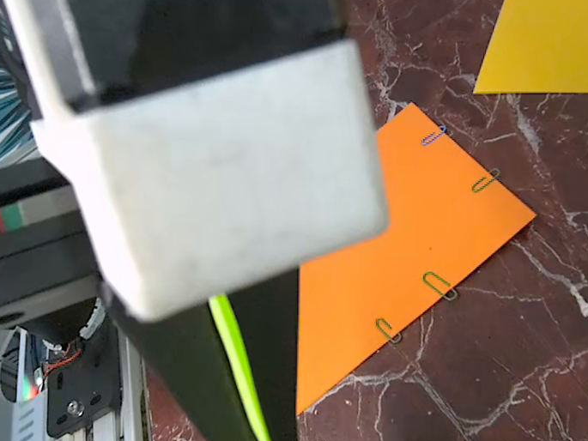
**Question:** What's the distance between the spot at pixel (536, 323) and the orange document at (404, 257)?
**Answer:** ~97 millimeters

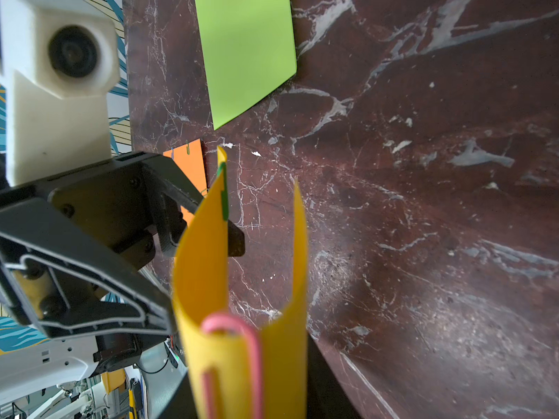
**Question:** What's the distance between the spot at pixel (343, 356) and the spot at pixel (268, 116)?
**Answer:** ~223 millimeters

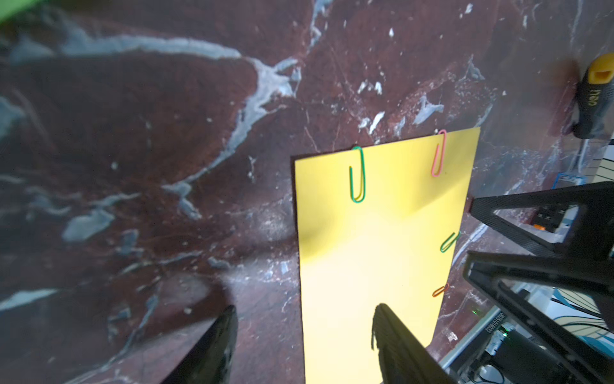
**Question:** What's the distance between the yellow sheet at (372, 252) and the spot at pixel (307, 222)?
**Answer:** ~58 millimeters

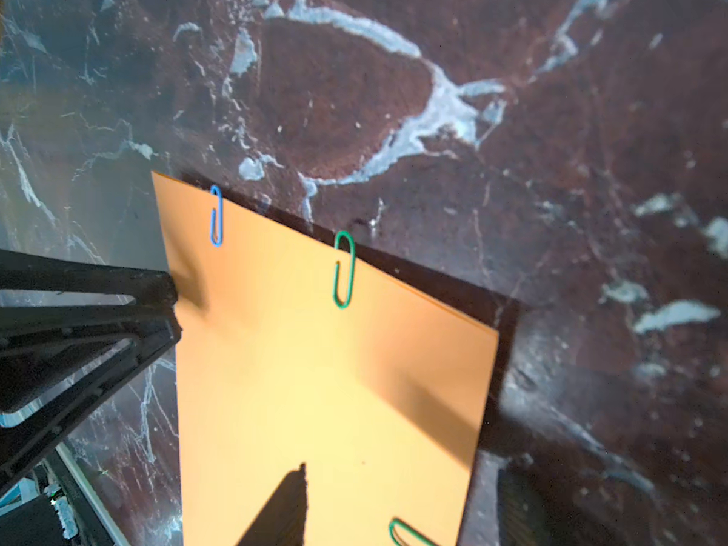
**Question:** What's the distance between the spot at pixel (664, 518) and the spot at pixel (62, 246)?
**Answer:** ~338 millimeters

